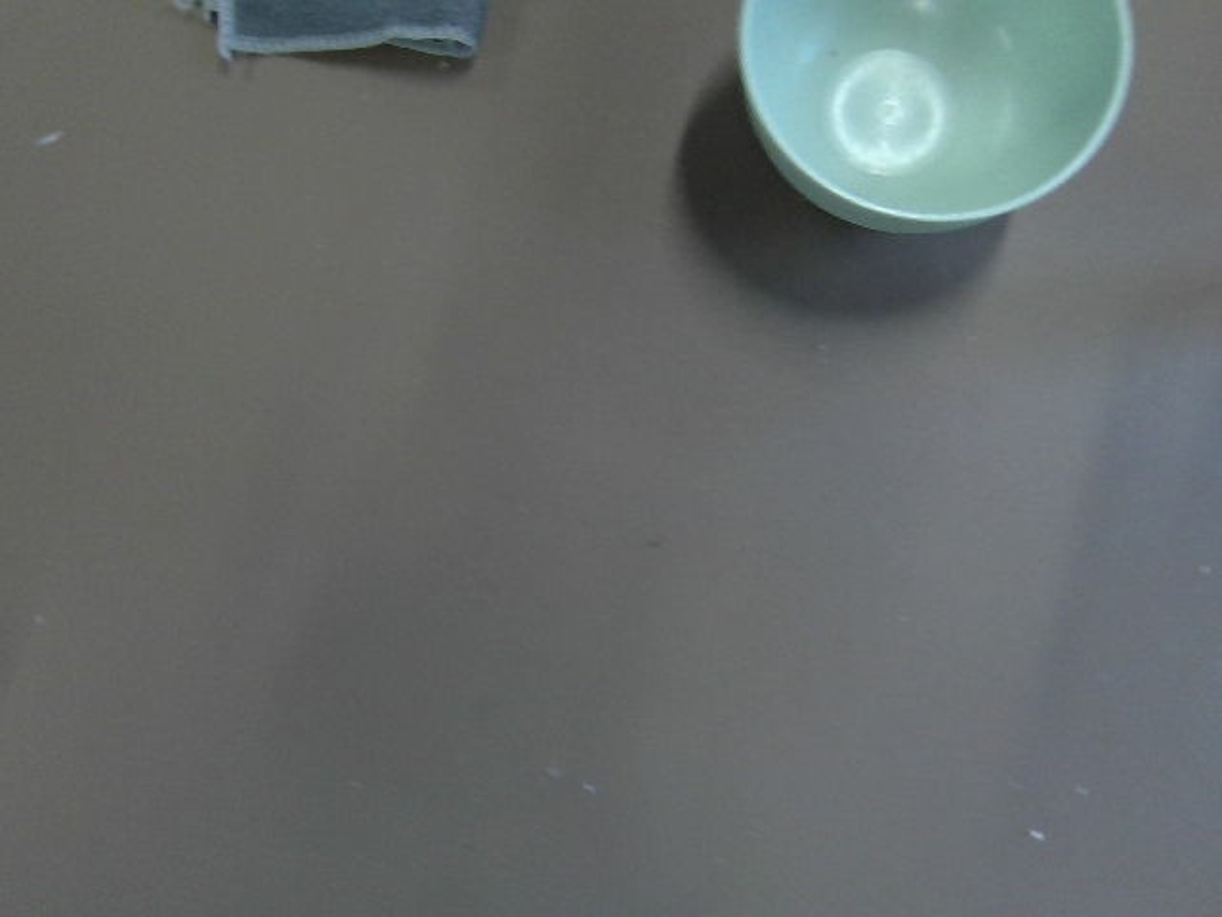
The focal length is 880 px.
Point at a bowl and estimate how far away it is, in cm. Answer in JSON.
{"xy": [934, 106], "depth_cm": 35.7}
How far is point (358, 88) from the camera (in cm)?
36.4
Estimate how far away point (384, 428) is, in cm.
34.7
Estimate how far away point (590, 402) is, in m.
0.348
